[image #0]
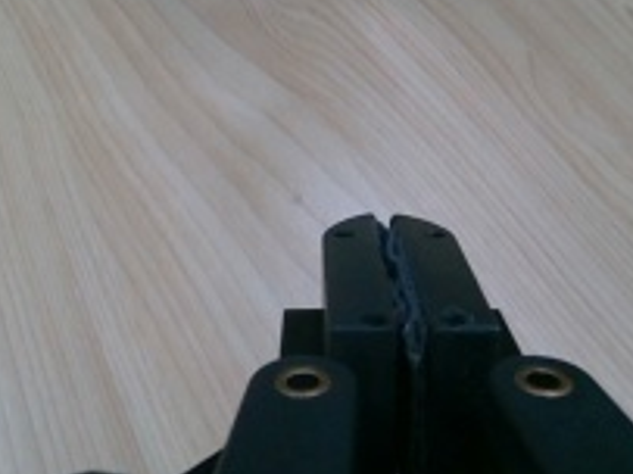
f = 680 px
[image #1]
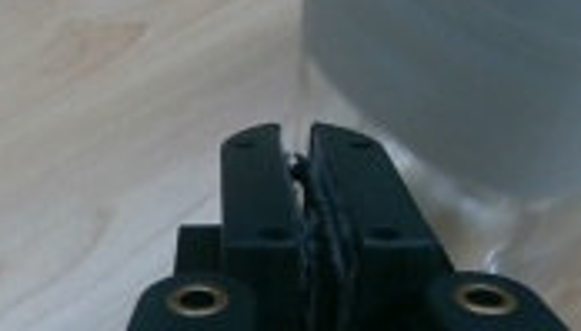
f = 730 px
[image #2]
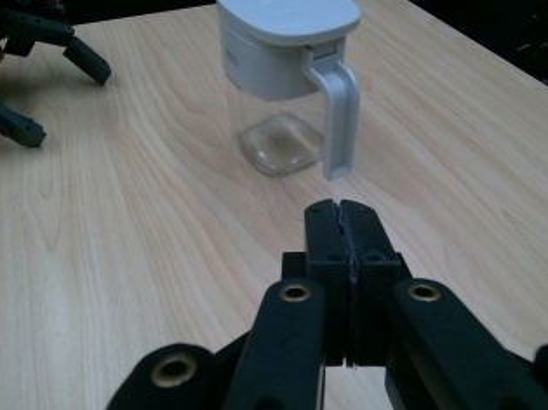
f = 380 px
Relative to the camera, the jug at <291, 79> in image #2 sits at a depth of 229 millimeters.
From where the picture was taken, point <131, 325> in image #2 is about 218 millimeters away.
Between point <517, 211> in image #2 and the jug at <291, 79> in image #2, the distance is 193 millimeters.
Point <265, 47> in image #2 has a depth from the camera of 214 millimeters.
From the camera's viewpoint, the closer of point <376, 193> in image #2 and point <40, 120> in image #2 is point <376, 193> in image #2.
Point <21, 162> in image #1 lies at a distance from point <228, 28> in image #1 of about 86 millimeters.
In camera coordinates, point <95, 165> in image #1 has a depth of 217 millimeters.
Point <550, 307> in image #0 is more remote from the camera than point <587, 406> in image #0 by 147 millimeters.
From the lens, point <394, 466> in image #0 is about 83 millimeters away.
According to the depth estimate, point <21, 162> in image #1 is 216 millimeters from the camera.
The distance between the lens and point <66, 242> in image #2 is 255 millimeters.
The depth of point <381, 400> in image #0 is 80 millimeters.
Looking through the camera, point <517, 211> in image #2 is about 267 millimeters away.
